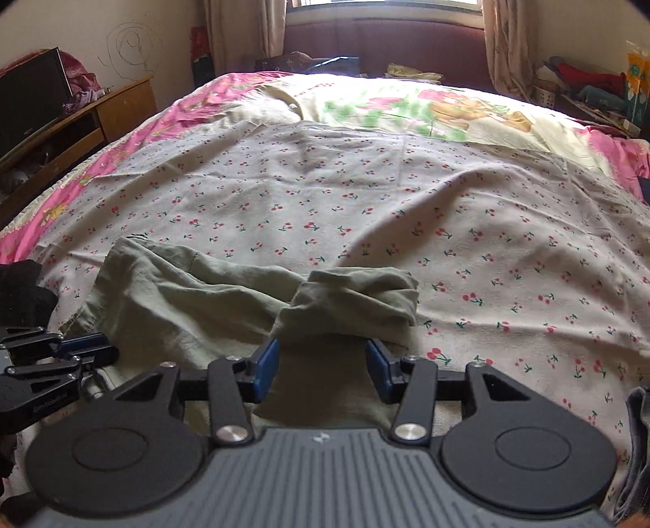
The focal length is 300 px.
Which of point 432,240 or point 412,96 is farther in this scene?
point 412,96

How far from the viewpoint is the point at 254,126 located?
54.1 cm

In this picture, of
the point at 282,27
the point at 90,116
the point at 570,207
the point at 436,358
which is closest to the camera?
the point at 436,358

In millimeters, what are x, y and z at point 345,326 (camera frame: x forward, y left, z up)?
(168, -14, -30)

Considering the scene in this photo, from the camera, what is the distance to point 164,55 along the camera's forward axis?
1.559 m

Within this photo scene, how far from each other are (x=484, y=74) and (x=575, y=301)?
1.853 meters

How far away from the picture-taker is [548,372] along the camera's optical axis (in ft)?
0.557

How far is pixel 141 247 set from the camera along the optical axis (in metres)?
0.260

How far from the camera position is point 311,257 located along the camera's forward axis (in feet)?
0.944

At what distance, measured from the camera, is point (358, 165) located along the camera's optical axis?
0.405 metres

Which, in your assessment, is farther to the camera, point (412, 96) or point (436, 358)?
point (412, 96)

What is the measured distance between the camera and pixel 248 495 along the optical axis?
1.59 inches

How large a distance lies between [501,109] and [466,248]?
0.640 metres

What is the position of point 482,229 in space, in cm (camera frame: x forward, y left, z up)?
(28.7, -17.2, 4.7)

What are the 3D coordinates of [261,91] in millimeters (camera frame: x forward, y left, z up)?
(830, 192, 583)

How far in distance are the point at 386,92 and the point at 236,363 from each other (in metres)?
0.843

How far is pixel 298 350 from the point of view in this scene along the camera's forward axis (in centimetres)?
17.4

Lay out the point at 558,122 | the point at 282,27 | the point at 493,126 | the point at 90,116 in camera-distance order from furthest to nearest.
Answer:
the point at 282,27
the point at 90,116
the point at 558,122
the point at 493,126

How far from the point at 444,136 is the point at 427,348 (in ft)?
1.456

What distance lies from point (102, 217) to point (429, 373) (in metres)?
0.469

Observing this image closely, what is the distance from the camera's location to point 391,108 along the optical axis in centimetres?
60.6

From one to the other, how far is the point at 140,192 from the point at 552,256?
55.4 centimetres

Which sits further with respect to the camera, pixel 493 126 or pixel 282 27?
pixel 282 27
